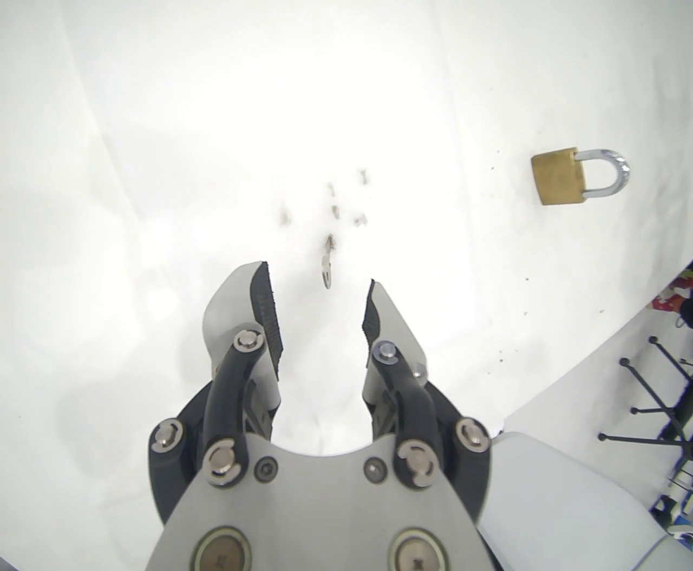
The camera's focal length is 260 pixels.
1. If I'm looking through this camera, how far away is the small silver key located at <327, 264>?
Estimated at 0.167 metres.
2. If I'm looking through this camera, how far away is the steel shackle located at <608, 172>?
Estimated at 0.245 metres.
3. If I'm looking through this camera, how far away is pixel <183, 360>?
Estimated at 0.150 metres.
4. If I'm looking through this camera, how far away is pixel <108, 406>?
Estimated at 0.142 metres.
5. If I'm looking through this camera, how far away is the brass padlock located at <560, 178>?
Estimated at 0.194 metres.
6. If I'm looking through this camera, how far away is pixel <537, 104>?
Estimated at 0.197 metres.
